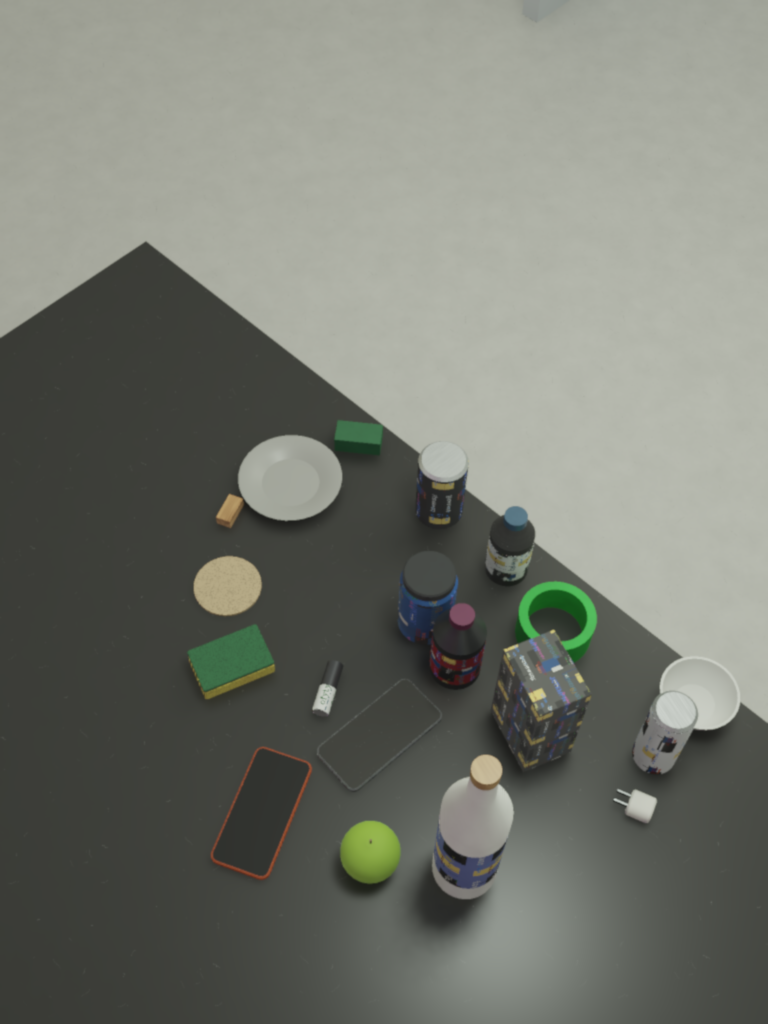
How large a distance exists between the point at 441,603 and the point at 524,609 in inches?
5.04

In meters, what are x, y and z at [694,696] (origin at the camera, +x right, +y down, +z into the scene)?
(0.393, 0.234, 1.596)

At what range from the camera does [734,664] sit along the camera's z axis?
2.481 m

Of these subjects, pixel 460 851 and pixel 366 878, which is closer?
pixel 460 851

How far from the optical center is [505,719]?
1.534 metres

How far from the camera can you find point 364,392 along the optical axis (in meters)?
2.840

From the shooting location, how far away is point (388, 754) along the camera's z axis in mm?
1541

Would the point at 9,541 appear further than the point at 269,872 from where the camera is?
Yes

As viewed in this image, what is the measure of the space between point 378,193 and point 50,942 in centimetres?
222.5

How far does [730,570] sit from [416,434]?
0.729m

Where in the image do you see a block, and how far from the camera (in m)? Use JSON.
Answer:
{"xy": [358, 437], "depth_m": 1.781}

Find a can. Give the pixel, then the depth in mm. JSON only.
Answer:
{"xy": [441, 484], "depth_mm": 1637}

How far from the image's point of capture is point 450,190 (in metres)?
3.204

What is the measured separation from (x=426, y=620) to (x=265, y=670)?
0.214 metres

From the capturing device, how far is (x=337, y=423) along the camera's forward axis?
1.794m

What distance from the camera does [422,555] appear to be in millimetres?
1559

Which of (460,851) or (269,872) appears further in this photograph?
(269,872)

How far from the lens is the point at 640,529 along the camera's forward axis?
265.1 centimetres

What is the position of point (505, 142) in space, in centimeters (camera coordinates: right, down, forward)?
(31.9, -97.0, 330.7)
